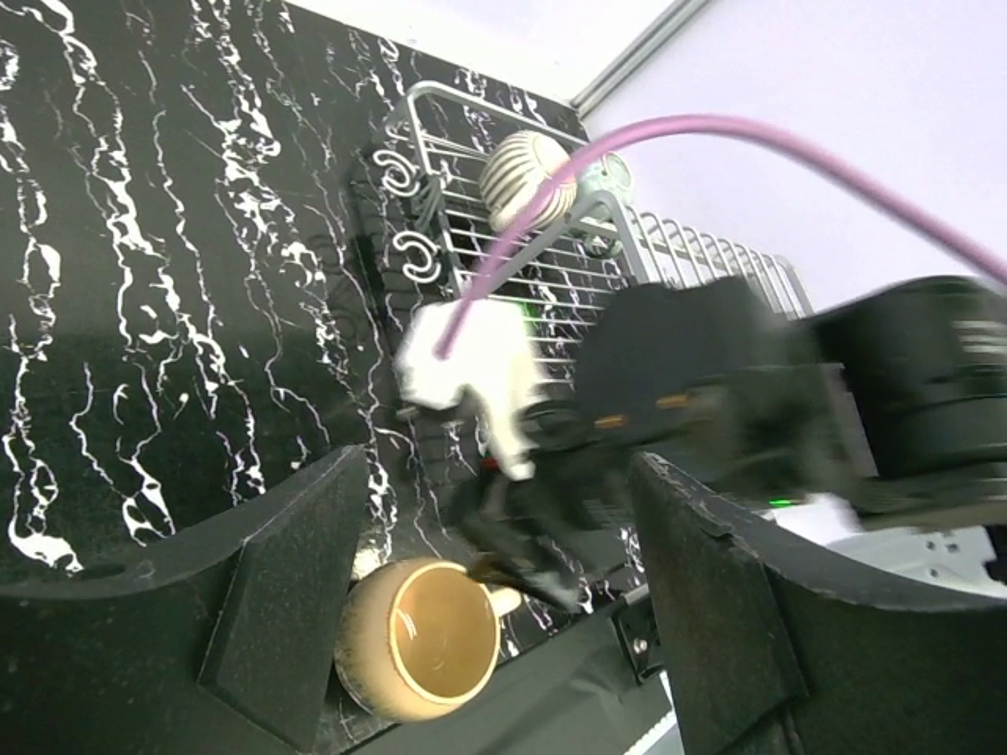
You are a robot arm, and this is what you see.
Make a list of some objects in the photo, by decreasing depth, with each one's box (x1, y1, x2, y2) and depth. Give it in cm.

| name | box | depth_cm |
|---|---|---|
| metal wire dish rack | [371, 82, 810, 382] | 79.1 |
| beige ceramic mug | [478, 131, 577, 233] | 61.1 |
| beige ceramic mug | [334, 558, 522, 722] | 43.6 |

